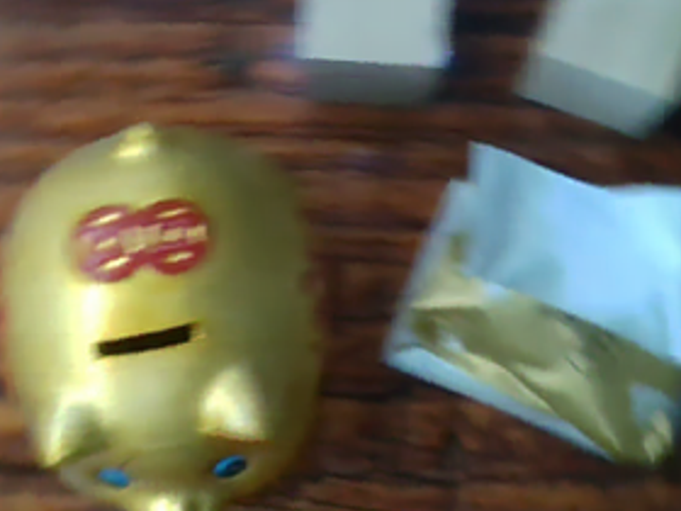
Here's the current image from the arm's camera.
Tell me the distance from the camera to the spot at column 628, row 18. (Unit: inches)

18.7in.

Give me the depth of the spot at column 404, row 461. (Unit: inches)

19.7in.

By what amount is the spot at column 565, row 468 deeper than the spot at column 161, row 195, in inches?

3.8in.

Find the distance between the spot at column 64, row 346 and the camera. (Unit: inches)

15.5in.

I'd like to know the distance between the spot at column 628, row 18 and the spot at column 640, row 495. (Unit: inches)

8.4in.

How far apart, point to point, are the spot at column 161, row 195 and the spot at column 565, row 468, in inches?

9.0in.

